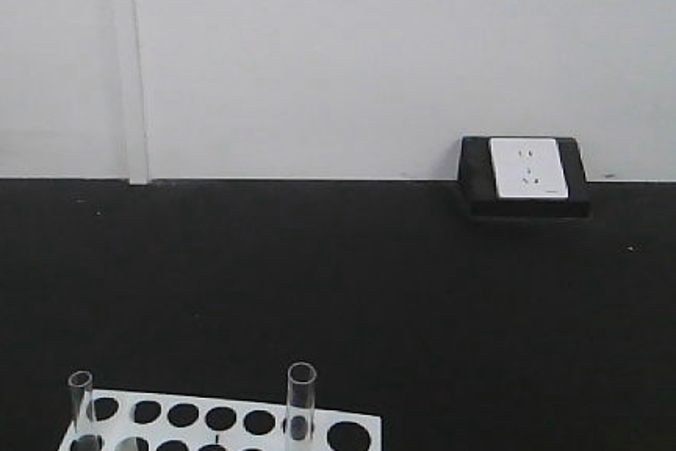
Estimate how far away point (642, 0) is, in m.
0.95
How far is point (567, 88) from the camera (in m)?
1.00
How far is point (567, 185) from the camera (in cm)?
97.5
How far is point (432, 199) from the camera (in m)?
1.00
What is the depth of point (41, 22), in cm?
96.8
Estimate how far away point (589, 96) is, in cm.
100.7
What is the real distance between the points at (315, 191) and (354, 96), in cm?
14.0
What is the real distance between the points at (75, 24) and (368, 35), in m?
0.37
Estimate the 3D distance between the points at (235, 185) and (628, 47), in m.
0.54
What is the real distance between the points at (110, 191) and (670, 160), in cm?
75.4
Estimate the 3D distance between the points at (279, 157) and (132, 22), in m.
0.27
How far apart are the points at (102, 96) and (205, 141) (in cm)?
14.8
